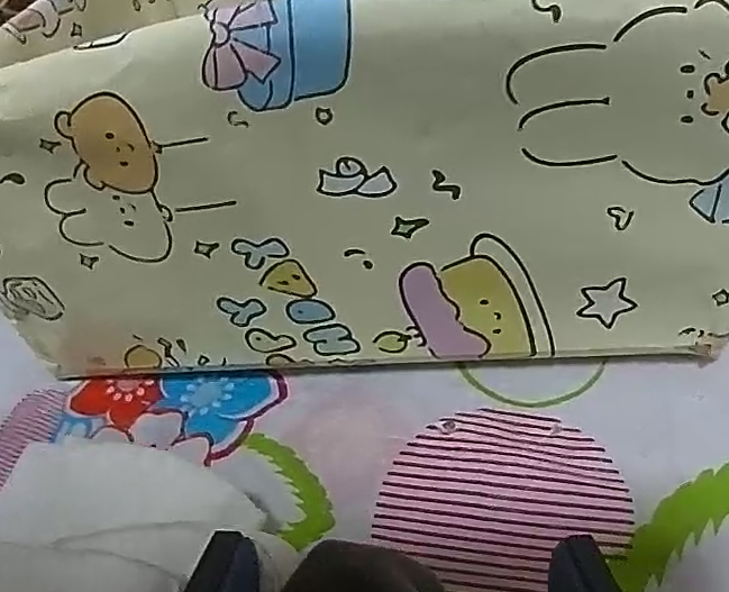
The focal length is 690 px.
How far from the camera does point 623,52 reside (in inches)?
4.35

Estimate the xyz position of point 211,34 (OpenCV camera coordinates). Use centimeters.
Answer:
(-2.8, -4.8, 11.7)

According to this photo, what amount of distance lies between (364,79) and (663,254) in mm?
73

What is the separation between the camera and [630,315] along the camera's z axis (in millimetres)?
152

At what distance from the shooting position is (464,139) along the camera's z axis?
0.128 meters

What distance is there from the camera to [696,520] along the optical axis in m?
0.131

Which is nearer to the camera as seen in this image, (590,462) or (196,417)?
(590,462)

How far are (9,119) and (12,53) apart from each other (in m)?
0.063

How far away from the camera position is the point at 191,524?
0.393 ft

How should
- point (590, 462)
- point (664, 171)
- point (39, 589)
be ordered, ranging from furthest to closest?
point (590, 462) → point (664, 171) → point (39, 589)

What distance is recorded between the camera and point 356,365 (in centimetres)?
17.7

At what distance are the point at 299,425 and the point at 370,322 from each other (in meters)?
0.032

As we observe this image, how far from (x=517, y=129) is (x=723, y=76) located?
41 millimetres

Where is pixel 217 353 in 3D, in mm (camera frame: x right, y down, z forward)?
(-38, 14, 176)

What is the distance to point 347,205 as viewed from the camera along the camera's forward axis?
0.459 ft

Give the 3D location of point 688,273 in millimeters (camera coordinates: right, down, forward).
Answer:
(71, -6, 141)

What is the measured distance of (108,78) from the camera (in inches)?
4.80

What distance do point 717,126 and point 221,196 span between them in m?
0.099

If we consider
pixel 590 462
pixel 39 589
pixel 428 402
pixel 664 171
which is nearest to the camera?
pixel 39 589

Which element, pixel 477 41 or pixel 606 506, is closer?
pixel 477 41

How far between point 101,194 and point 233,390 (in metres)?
0.067

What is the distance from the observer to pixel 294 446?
0.541 feet

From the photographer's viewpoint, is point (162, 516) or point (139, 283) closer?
point (162, 516)
